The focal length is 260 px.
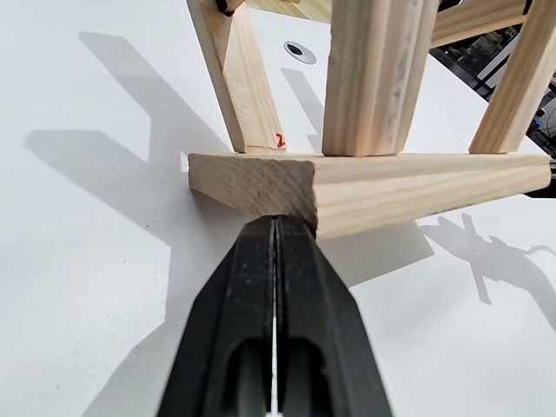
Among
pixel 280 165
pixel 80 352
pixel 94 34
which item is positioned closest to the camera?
pixel 280 165

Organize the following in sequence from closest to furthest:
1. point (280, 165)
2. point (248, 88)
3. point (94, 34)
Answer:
point (280, 165)
point (248, 88)
point (94, 34)

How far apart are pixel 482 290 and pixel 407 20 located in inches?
11.43

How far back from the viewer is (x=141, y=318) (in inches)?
5.58

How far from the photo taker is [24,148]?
0.554ft

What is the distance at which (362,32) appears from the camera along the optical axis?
0.320 feet

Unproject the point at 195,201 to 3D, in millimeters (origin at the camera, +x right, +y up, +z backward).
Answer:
(-62, 12, -196)

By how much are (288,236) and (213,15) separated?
0.494ft

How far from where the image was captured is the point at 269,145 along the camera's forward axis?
19.0cm

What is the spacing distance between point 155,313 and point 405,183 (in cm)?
14.2

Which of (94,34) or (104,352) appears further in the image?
(94,34)

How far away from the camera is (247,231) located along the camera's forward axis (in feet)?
0.253

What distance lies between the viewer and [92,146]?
0.621ft

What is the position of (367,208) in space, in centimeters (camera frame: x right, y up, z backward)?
(3.2, 0.3, -9.3)

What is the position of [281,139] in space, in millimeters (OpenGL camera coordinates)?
(3, 59, -200)

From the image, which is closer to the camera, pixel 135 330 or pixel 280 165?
pixel 280 165

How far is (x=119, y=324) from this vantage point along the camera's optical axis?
0.136m

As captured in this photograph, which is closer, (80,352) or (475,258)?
(80,352)

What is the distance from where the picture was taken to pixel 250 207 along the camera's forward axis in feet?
0.387

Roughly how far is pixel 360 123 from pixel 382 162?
0.80 inches

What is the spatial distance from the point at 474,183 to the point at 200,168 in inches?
6.13

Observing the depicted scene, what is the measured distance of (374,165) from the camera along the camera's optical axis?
0.095 metres

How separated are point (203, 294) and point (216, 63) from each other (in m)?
0.149
